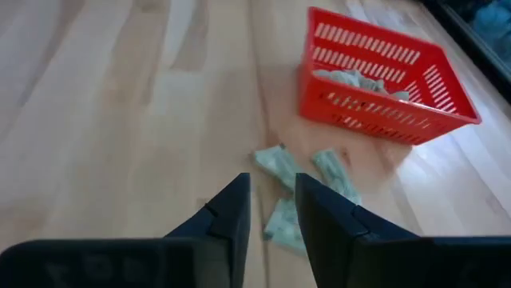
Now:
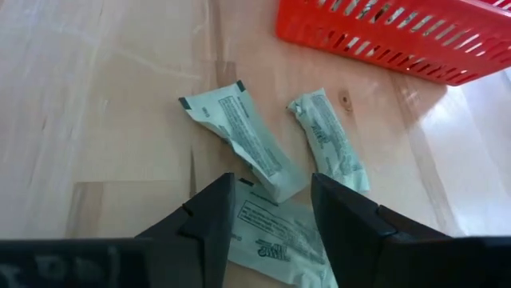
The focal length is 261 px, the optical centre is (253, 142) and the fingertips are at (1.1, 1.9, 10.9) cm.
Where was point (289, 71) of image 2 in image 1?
[310, 137]
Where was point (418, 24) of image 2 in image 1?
[384, 111]
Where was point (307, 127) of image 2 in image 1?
[323, 170]
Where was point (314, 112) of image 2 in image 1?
[327, 161]
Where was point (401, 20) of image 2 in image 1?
[374, 109]
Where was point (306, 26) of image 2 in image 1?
[318, 111]
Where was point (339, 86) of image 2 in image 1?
[342, 146]
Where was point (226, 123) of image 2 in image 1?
[277, 167]
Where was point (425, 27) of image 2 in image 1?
[388, 113]
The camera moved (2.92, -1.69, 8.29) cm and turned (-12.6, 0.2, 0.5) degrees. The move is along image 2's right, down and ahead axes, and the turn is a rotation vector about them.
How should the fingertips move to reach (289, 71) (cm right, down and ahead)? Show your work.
In image 1: (310, 137)
Lens distortion: small
With the camera's turn undone = (310, 137) rotated by (12.6, -0.2, -0.5) degrees = (310, 78)
Shift in x = 310 − 289 = 21 px
Pixels from centre = 310 − 253 = 57 px
Depth = (focal length × move right − pixels from centre × move ahead) / shift = (261 × 2.92 − 57 × 8.29) / 21 = (762.12 − 472.53) / 21 = 289.59 / 21 = 13.8 cm
Right of the camera = (x − centre x) × depth / focal length = (289 − 253) × 13.8 / 261 = 1.9 cm
Down from the camera = (y − centre y) × depth / focal length = (71 − 142) × 13.8 / 261 = -3.8 cm
Offset = (right, down, depth) − fingertips = (1.9, -3.8, 13.8) − (1.1, 1.9, 10.9) = (0.8, -5.7, 2.9) cm
Between the fingers? no
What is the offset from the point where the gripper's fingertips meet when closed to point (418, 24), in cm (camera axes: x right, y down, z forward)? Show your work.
In image 1: (384, 111)
Lens distortion: small
With the camera's turn undone = (384, 111) rotated by (12.6, -0.2, -0.5) degrees = (389, 49)
Shift in x = 389 − 418 = -29 px
Pixels from centre = 389 − 253 = 136 px
Depth = (focal length × move right − pixels from centre × move ahead) / shift = (261 × 2.92 − 136 × 8.29) / (-29) = (762.12 − 1127.44) / (-29) = -365.32 / (-29) = 12.6 cm
Right of the camera = (x − centre x) × depth / focal length = (418 − 253) × 12.6 / 261 = 8.0 cm
Down from the camera = (y − centre y) × depth / focal length = (24 − 142) × 12.6 / 261 = -5.7 cm
Offset = (right, down, depth) − fingertips = (8.0, -5.7, 12.6) − (1.1, 1.9, 10.9) = (6.9, -7.6, 1.7) cm
Between the fingers? no
